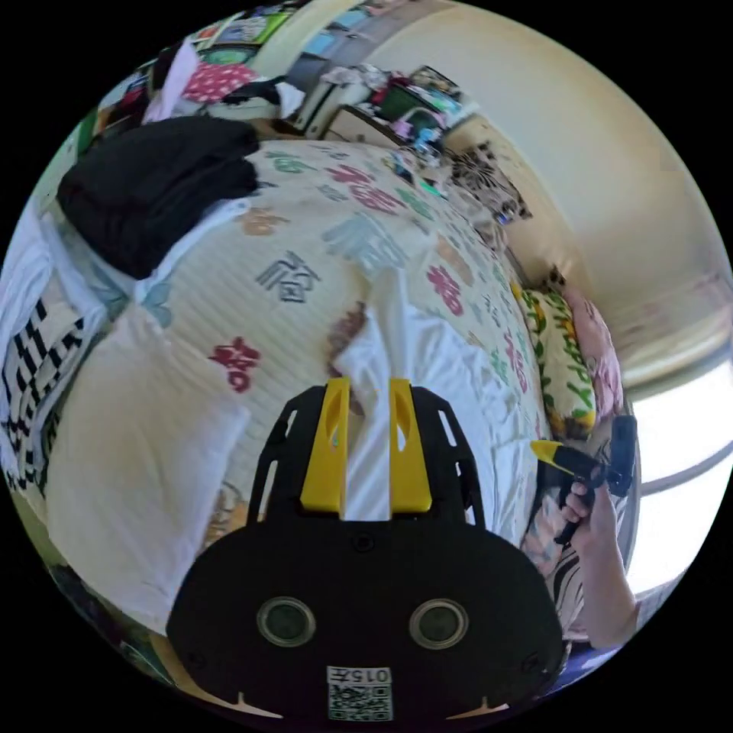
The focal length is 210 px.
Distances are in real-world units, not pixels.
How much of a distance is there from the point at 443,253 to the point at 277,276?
17.06 inches

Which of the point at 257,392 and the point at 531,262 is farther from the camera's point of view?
the point at 531,262

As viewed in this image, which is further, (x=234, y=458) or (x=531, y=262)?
(x=531, y=262)

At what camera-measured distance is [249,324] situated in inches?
6.64

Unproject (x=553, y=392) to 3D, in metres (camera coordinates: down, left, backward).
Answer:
(0.081, -0.799, -0.723)

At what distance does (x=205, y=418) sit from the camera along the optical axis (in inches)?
4.44

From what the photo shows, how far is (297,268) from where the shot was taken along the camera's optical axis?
20.9cm

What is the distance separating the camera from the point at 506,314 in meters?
0.653

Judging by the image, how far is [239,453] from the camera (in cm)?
14.2

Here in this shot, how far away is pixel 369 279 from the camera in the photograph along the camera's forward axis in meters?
0.273

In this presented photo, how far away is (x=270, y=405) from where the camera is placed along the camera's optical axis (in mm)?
166

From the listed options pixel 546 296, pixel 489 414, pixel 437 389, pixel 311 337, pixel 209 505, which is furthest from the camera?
pixel 546 296

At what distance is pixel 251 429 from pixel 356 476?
0.341 ft

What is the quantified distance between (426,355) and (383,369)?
0.087m

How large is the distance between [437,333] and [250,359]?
0.272 metres

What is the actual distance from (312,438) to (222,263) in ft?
0.638

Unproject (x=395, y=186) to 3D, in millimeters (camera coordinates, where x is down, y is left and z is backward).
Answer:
(-526, -72, -463)

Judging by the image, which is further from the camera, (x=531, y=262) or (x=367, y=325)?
(x=531, y=262)

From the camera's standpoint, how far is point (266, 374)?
16.9 cm

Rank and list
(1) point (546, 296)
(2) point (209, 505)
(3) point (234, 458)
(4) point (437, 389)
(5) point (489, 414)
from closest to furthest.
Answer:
(2) point (209, 505)
(3) point (234, 458)
(4) point (437, 389)
(5) point (489, 414)
(1) point (546, 296)

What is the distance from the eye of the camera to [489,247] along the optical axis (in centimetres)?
87.5

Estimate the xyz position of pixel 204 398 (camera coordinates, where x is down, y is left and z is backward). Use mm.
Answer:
(16, 108, -115)

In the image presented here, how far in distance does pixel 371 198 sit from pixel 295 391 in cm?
42.9
